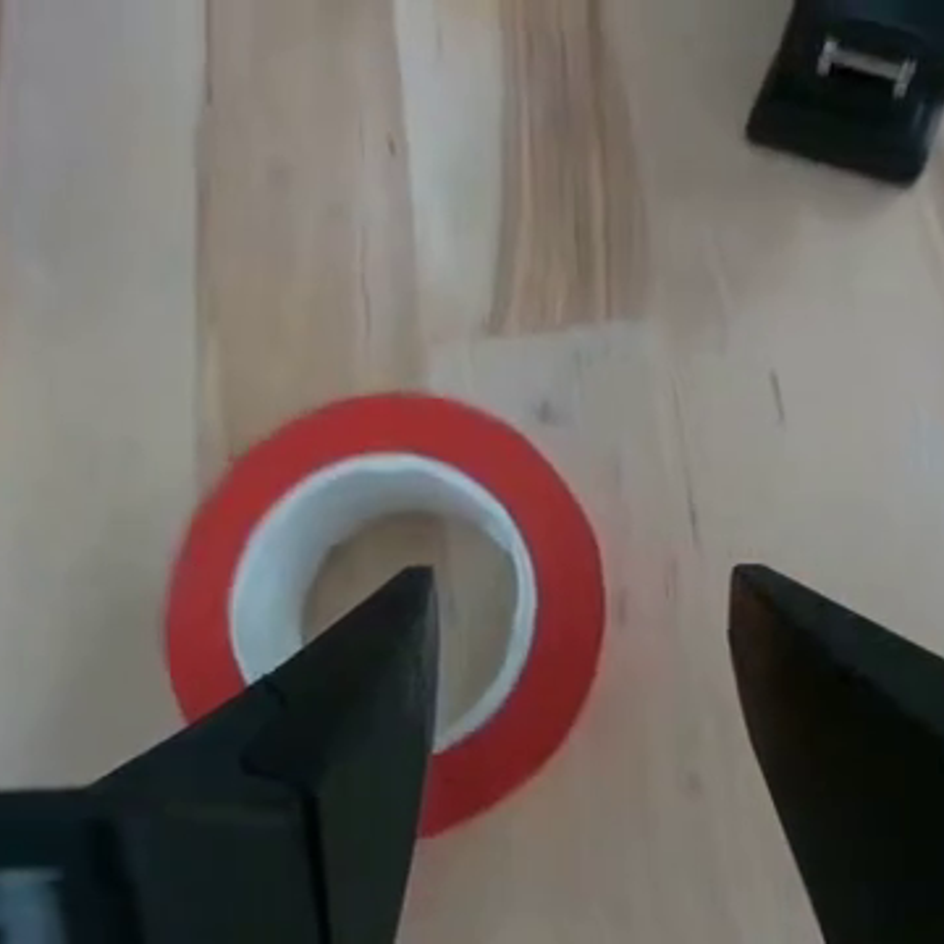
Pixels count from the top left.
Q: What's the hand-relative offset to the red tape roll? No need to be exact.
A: 3 centimeters to the left / 1 centimeter up / 2 centimeters forward
